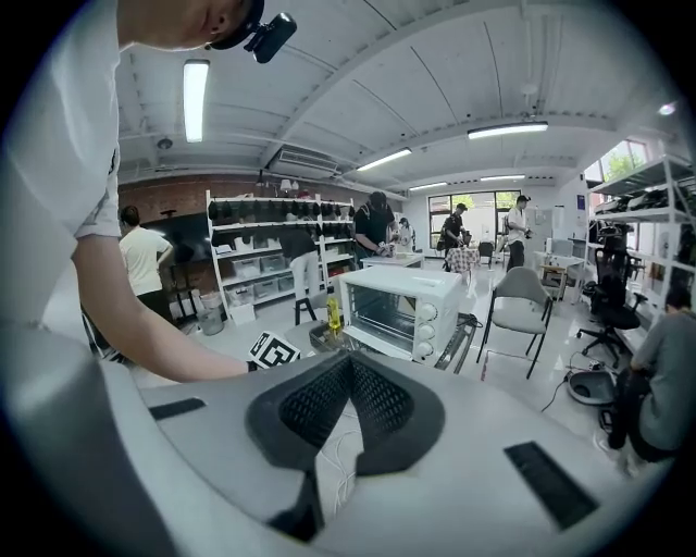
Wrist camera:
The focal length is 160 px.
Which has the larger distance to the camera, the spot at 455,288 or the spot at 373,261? spot at 373,261
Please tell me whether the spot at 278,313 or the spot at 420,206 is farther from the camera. spot at 420,206
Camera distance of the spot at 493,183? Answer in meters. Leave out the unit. 4.26
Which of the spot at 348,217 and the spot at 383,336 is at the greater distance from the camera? spot at 348,217
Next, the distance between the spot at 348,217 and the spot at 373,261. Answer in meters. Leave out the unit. 2.50
